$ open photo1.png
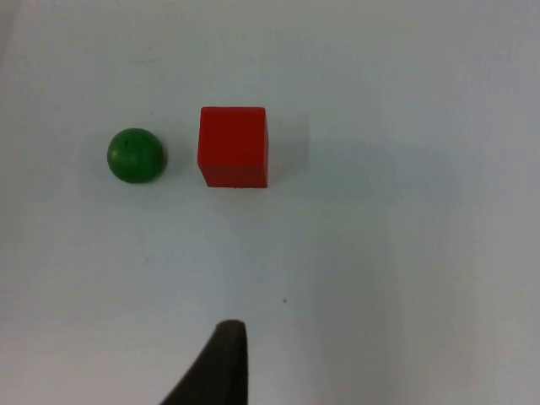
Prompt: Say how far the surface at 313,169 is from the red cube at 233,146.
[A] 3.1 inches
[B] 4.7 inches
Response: A

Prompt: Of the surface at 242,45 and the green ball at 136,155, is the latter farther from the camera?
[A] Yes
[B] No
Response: B

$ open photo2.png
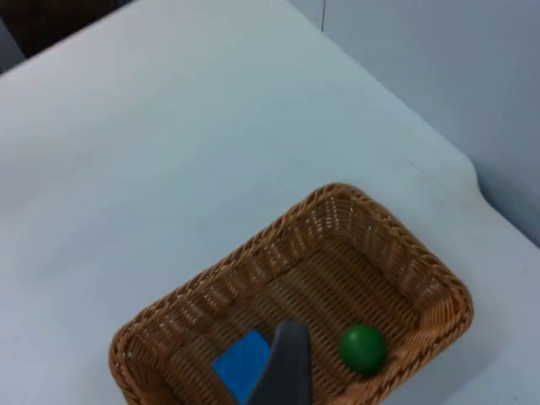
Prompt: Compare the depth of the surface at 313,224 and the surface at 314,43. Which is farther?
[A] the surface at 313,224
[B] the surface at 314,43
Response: B

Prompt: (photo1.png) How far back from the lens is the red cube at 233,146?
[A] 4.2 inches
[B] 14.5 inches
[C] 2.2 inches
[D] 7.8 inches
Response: B

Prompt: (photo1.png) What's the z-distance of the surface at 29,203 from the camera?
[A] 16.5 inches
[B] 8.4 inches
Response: A

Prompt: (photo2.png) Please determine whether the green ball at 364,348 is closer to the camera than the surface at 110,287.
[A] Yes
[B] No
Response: A

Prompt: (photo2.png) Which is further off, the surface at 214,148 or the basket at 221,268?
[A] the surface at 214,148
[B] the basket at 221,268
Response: A

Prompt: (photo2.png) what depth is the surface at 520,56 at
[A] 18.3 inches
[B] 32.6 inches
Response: A

